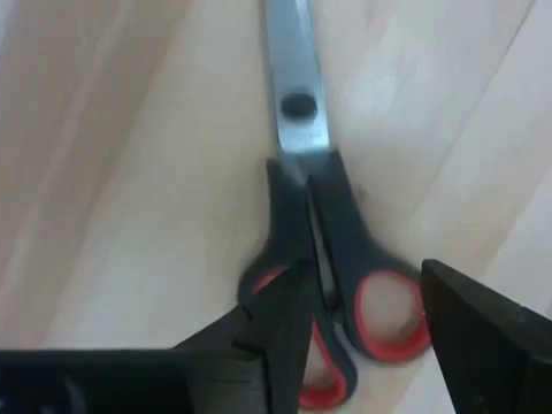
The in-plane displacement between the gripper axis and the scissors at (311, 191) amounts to 1.8 centimetres to the left and 1.7 centimetres up.
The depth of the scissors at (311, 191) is 12.7 centimetres.
